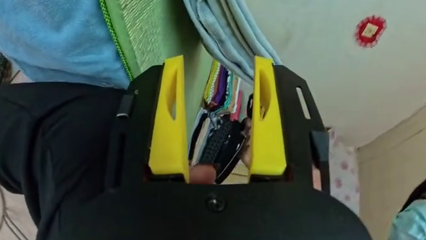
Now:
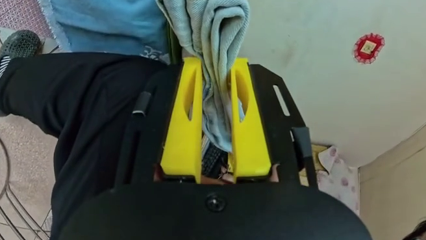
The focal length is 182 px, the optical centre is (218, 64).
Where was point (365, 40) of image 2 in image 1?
[367, 23]
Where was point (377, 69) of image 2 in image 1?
[379, 53]
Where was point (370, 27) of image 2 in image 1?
[372, 10]
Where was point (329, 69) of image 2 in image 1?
[329, 53]
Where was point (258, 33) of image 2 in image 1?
[253, 18]
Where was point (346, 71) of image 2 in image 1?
[347, 54]
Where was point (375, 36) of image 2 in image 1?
[377, 19]
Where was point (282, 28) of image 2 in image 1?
[279, 12]
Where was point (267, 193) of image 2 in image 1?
on the gripper
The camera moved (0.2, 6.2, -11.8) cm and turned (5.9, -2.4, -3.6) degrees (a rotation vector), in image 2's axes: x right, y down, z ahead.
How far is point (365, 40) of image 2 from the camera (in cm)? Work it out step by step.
In image 1: (367, 23)
Lens distortion: too large to triangulate
Estimated depth: about 116.3 cm
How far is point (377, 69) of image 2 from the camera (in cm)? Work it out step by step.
In image 1: (379, 53)
Lens distortion: too large to triangulate
Estimated depth: about 126.1 cm
